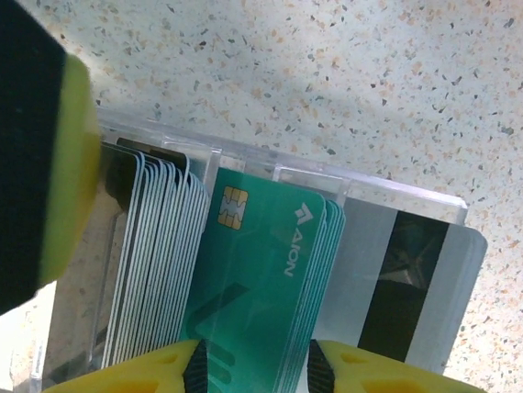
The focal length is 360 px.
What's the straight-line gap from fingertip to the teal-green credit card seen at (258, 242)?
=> ~30mm.
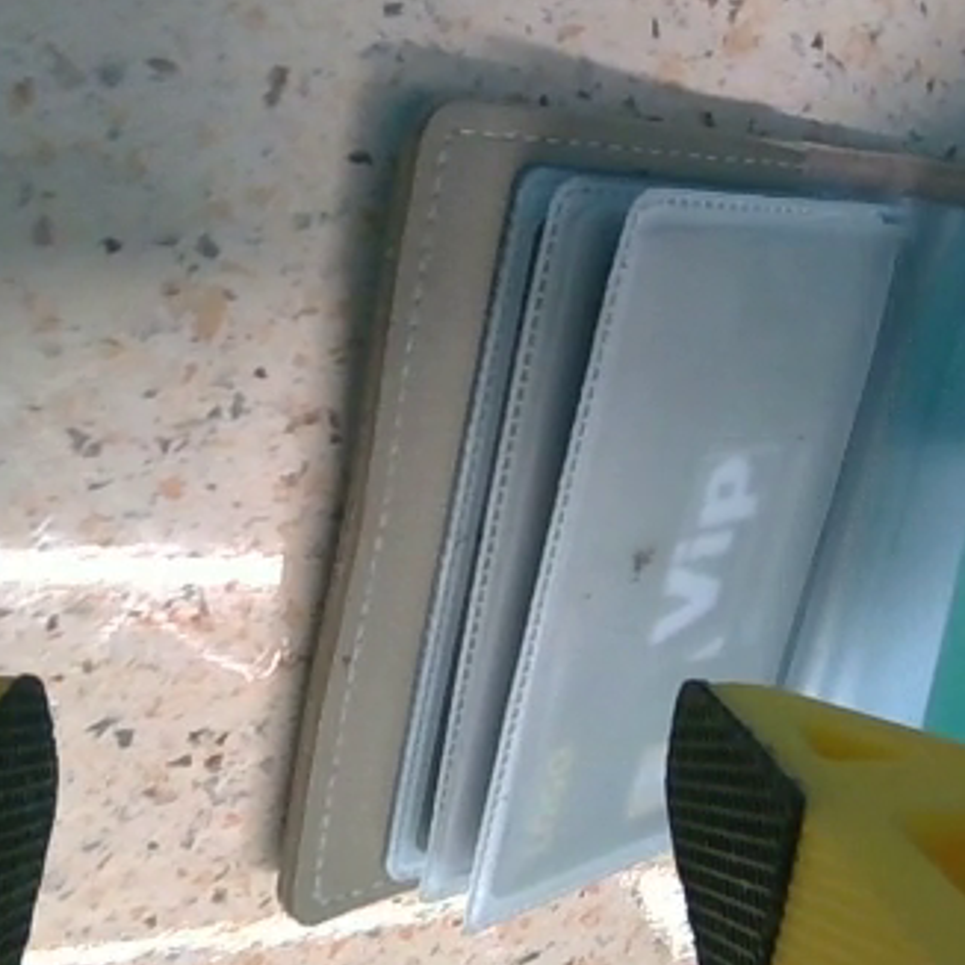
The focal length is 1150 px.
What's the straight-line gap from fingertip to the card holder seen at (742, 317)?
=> ~75mm.
